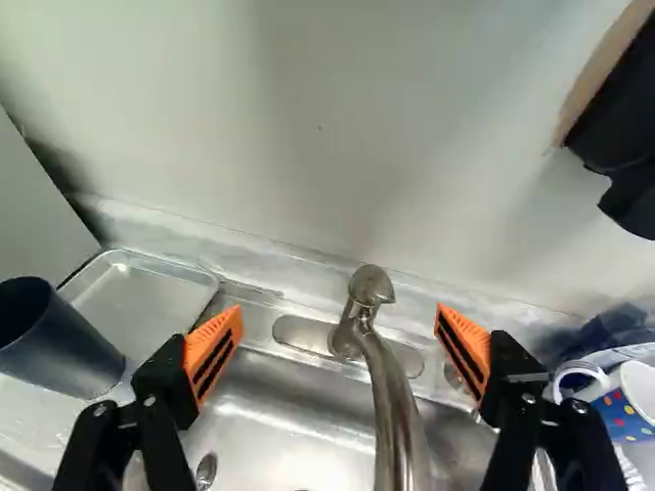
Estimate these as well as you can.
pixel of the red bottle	no red bottle in this image
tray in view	true
